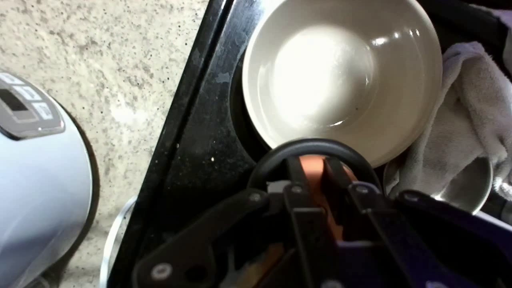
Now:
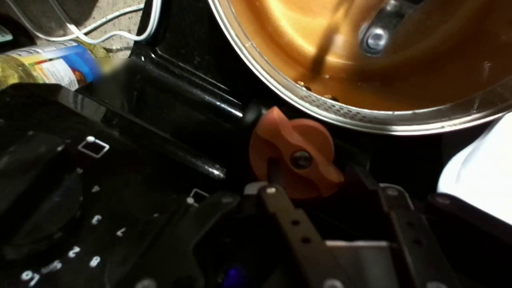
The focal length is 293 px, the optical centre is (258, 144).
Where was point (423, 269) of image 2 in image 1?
on the gripper
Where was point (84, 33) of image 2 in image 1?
out of view
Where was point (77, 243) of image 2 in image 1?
out of view
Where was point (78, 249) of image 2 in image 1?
out of view
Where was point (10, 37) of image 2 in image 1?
out of view
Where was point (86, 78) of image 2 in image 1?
out of view
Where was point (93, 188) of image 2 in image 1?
out of view
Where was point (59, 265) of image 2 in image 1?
out of view
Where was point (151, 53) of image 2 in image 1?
out of view
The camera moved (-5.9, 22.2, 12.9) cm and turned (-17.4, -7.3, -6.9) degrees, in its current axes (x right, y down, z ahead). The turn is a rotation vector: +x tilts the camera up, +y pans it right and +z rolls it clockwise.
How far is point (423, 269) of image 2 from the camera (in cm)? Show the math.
Same point in image 1: it moves with the camera, so can't triangulate
Depth ≈ 7.5 cm
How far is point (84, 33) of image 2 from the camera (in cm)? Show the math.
Same point in image 1: out of view, so can't triangulate
Depth ≈ 35.6 cm
